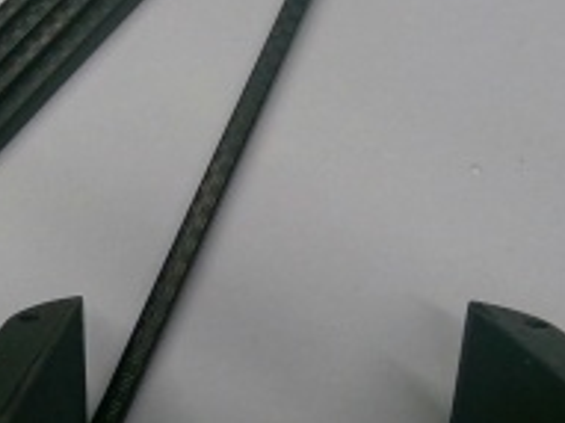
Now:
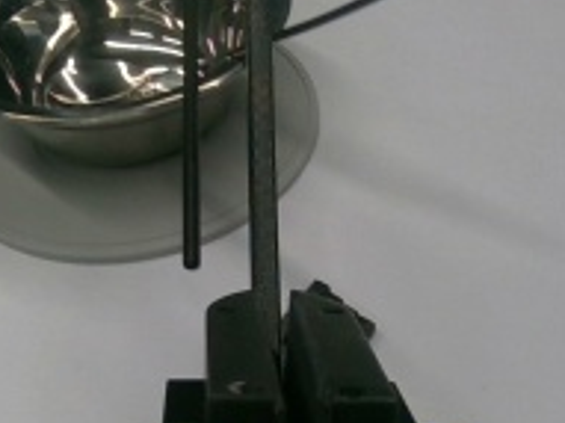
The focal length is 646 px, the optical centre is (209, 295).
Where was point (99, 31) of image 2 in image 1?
out of view
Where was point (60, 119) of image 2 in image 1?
out of view
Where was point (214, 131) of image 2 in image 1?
out of view
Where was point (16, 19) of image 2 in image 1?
out of view
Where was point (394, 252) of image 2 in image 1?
out of view
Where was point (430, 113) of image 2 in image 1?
out of view
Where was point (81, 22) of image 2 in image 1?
out of view
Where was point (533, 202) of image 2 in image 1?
out of view
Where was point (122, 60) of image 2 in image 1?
out of view
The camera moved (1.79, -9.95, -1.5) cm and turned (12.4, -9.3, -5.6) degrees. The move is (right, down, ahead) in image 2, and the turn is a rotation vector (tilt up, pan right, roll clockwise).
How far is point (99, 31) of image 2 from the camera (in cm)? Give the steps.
Same point in image 1: out of view, so can't triangulate
Depth ≈ 28.7 cm
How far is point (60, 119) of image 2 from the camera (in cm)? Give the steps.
Same point in image 1: out of view, so can't triangulate
Depth ≈ 20.5 cm
